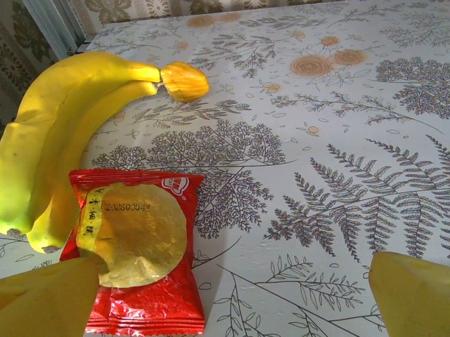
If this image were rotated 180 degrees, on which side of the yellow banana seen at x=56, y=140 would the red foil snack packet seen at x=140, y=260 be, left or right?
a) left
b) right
a
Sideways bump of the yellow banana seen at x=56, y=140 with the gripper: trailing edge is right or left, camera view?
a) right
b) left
a
